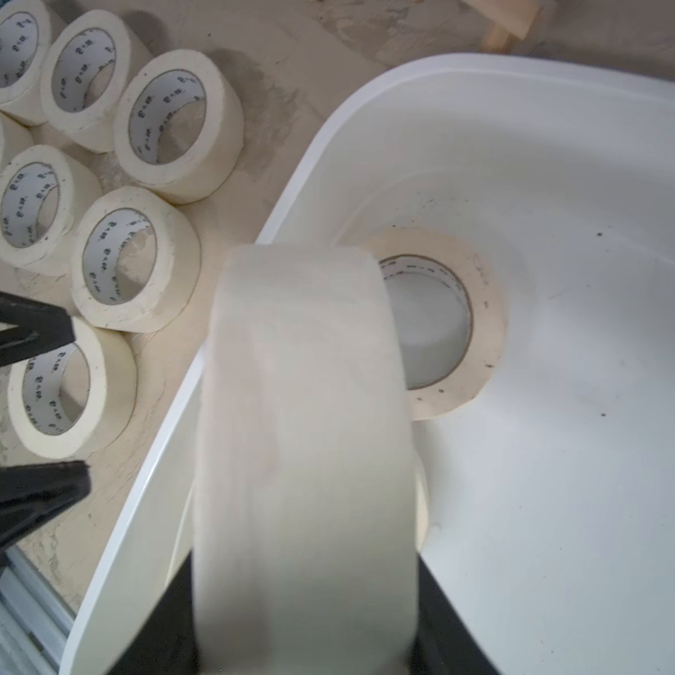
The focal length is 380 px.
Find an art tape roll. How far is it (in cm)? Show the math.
Pixel: (55, 432)
Edge pixels: (19, 438), (130, 349)
Span in pixels = √((130 − 19)² + (438 − 349)²) = 142 px
Real span ≈ 12.2 cm
Depth = focal length × real span ÷ span in pixels = 380 × 12.2 ÷ 142 = 32.6 cm
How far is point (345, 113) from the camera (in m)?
0.223
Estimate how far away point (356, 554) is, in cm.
6.1
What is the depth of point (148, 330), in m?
0.350
